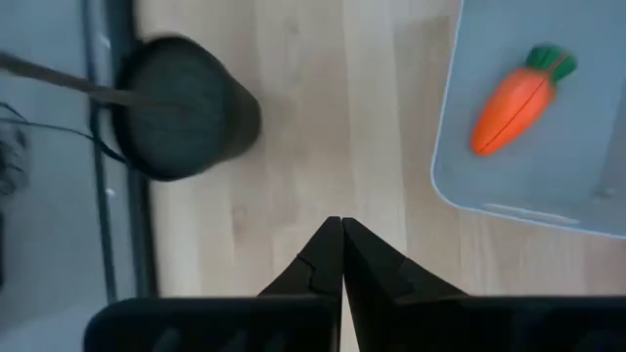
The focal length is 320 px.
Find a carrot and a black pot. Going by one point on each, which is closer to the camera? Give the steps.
Carrot: at (517, 90), depth ≈ 23.5 cm
Black pot: at (181, 108), depth ≈ 26.6 cm
Compare the depths: 23.5 < 26.6
Closer to the camera: carrot
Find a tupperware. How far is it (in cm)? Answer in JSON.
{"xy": [548, 167], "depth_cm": 25.9}
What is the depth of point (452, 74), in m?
0.28
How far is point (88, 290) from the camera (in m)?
0.43
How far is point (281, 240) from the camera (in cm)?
33.9
